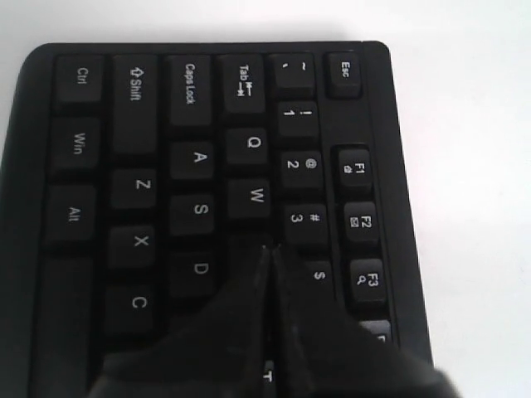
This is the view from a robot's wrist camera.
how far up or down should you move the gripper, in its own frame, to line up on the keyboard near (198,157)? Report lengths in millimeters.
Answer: up 33 millimeters
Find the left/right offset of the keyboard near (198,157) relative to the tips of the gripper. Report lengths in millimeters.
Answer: left 24 millimeters
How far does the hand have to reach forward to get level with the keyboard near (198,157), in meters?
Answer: about 0.034 meters
